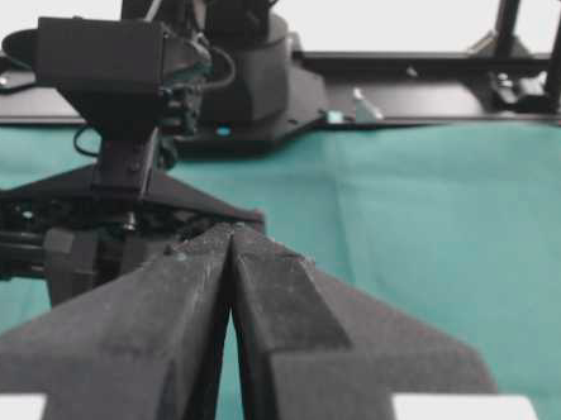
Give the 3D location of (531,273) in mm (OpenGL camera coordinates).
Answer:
(171, -44, -563)

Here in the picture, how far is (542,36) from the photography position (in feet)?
2.739

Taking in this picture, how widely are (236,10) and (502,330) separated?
0.329 m

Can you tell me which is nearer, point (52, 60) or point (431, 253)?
point (52, 60)

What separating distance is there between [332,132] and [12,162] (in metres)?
0.267

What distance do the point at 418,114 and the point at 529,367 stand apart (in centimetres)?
31.4

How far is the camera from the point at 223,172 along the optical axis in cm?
64.1

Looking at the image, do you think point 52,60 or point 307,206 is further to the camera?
point 307,206

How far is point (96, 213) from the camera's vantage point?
13.32 inches

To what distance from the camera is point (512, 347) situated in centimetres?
50.8

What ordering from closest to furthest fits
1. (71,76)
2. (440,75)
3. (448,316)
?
(71,76)
(448,316)
(440,75)

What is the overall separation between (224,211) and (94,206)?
0.056 m

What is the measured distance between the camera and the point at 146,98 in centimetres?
32.3

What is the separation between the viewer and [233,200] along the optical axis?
61.3 cm

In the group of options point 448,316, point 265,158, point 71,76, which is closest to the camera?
point 71,76

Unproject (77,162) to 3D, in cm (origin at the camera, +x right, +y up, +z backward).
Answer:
(-16.1, 3.8, -63.3)

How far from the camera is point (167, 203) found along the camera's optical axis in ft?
1.127

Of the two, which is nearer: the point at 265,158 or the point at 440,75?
the point at 265,158

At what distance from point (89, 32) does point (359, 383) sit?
286mm

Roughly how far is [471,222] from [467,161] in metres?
0.078

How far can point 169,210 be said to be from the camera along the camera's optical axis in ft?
1.125

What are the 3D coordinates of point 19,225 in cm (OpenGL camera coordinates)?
(-11.2, -0.7, -33.8)

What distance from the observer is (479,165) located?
665 mm
